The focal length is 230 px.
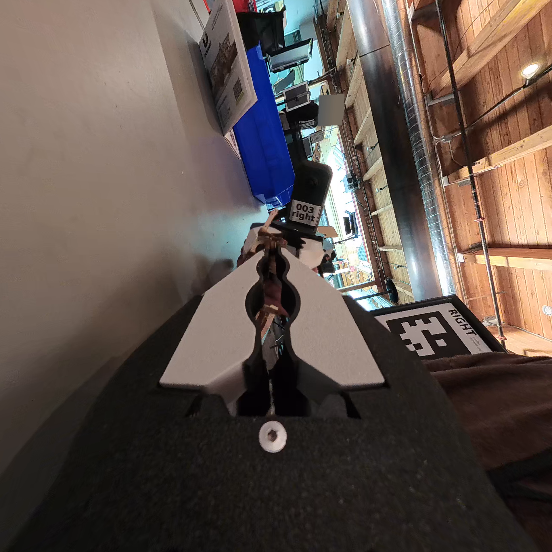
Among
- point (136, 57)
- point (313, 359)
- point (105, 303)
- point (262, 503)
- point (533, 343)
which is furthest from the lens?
point (533, 343)

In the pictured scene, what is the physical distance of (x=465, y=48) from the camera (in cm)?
306.7

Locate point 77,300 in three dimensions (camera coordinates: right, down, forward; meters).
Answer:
(-0.073, 0.009, 0.085)

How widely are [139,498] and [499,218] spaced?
4637mm

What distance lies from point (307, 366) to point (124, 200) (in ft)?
0.407

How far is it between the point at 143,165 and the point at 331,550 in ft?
0.604

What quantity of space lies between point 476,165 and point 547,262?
4.651 feet

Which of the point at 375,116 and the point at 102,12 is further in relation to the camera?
the point at 375,116

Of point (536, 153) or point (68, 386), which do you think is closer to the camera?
point (68, 386)

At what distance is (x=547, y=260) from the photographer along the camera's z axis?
238.7 cm

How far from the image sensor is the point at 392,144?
3.991 m

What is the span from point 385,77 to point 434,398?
5311mm

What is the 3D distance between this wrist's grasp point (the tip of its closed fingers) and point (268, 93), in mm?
485

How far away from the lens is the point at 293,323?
8.3 cm

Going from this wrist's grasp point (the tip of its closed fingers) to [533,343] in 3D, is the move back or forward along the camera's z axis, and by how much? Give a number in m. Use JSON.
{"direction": "forward", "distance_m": 2.896}

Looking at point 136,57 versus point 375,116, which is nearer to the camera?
point 136,57

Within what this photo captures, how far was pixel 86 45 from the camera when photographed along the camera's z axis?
12.5 centimetres

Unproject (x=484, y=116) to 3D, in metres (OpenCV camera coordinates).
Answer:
(2.766, -2.110, 3.071)

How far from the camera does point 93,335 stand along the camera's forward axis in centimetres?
8.7

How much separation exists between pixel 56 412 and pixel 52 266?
4.7 cm

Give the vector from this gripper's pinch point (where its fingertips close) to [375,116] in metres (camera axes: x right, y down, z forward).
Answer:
(1.718, -2.746, 3.864)

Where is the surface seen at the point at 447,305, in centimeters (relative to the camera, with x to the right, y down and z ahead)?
(50.7, 8.7, 68.6)

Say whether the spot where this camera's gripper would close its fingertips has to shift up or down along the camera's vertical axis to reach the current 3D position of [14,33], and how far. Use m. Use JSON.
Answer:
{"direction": "up", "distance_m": 0.078}

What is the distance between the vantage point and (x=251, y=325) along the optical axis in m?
0.082

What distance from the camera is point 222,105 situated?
38.0 cm

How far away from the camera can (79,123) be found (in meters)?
0.107

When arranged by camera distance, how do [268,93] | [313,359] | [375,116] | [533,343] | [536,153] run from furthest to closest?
[375,116], [533,343], [536,153], [268,93], [313,359]
